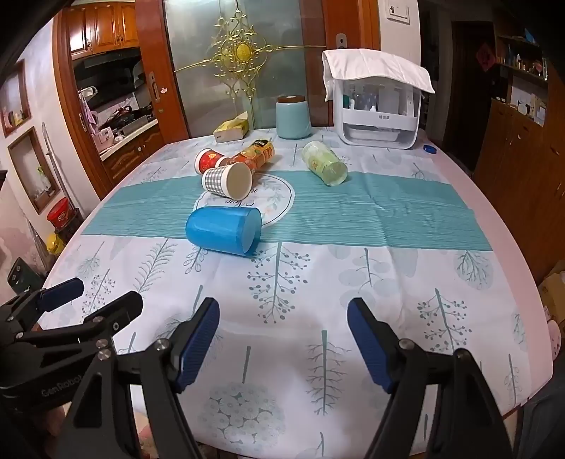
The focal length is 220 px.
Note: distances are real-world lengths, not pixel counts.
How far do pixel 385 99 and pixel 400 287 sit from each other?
0.53m

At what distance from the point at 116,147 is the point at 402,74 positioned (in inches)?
66.19

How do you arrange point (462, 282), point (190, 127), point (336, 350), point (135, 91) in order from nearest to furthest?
point (336, 350) → point (462, 282) → point (190, 127) → point (135, 91)

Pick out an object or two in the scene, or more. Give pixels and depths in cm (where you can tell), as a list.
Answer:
- pale green cup (324, 162): 38.9 cm
- tissue box (232, 130): 64.2 cm
- cloth (376, 66)
- red cup (207, 160): 45.0 cm
- blue cup (223, 230): 27.7 cm
- teal canister (293, 117): 56.8 cm

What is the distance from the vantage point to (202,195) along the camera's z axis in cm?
43.7

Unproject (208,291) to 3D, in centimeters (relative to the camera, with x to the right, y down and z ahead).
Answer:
(-10.0, 6.4, 27.1)

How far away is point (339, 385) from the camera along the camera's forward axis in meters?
0.18

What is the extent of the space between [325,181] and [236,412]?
0.40 metres

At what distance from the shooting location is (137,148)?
1.33 m

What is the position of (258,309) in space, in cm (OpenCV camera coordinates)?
(-3.0, 7.9, 24.9)

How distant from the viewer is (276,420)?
0.521 ft

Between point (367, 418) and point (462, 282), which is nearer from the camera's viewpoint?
point (367, 418)

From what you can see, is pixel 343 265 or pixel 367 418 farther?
pixel 343 265

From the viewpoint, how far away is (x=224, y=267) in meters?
0.30

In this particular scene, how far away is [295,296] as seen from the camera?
25.9 centimetres

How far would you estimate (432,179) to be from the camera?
0.43 metres

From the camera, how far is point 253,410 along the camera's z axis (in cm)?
16.7

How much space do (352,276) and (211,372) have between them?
208mm
